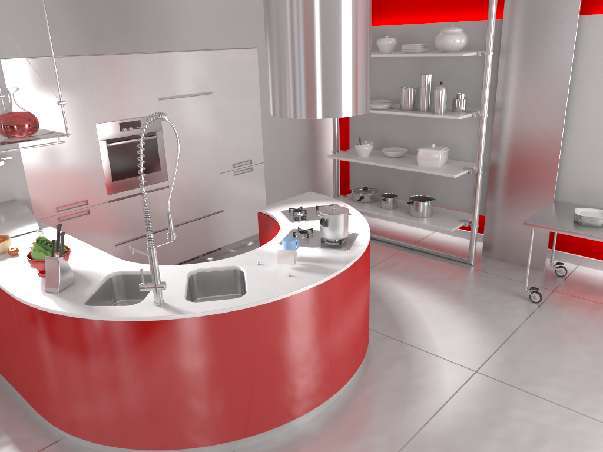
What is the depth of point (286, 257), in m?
2.902
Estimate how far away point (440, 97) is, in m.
4.566
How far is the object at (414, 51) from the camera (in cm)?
481.6
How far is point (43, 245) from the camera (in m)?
3.358
